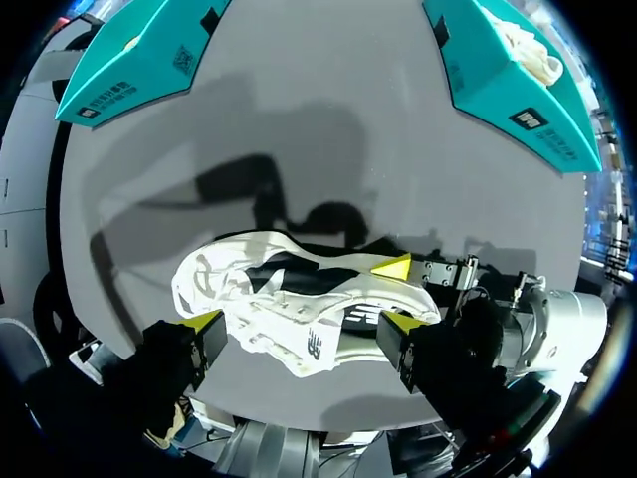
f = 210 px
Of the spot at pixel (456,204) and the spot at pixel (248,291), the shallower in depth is the spot at pixel (248,291).
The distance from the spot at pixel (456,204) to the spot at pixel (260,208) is 25 cm.
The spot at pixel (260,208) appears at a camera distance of 25 cm.
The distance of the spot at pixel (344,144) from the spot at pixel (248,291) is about 19 cm.
